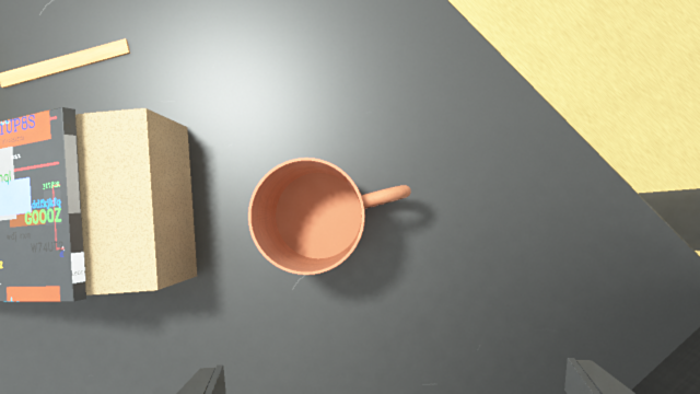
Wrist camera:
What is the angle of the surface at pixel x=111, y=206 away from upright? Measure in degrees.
90

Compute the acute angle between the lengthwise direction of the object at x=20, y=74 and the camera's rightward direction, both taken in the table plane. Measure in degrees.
14

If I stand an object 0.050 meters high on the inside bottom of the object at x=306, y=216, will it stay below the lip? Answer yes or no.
yes

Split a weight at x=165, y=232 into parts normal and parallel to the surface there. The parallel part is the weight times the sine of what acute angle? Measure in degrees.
90

